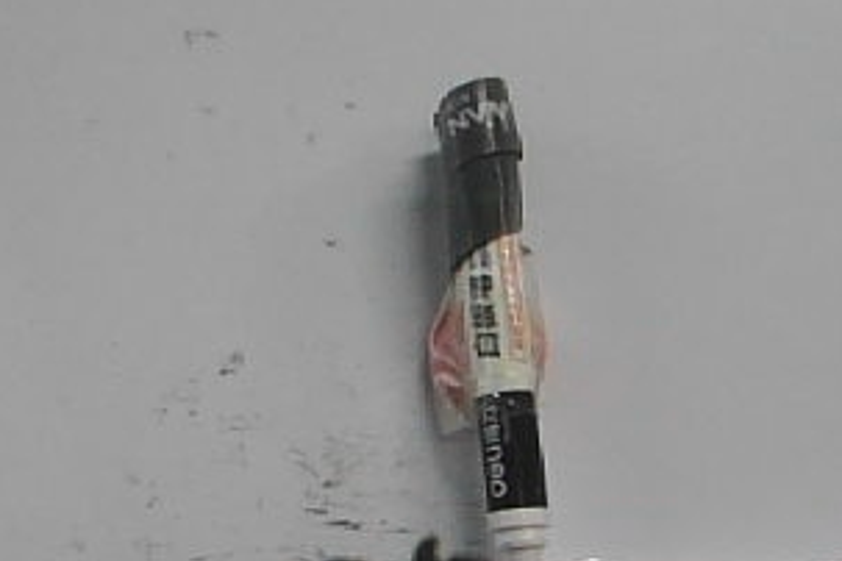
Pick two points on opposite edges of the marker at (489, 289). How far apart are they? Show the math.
True size: about 11.1 cm
Opposite edges: (489, 79), (489, 537)
Size in pixels = 537 - 79 = 458 px
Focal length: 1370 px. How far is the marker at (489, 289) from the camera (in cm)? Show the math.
Distance = focal length * true size / size in pixels = 1370 * 11.1 / 458 = 33.2 cm
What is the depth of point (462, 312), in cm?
33.3
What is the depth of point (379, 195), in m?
0.360
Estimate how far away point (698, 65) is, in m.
0.368
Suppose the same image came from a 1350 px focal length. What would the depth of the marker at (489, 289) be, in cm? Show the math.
Distance = focal length * true size / size in pixels = 1350 * 11.1 / 458 = 32.7 cm
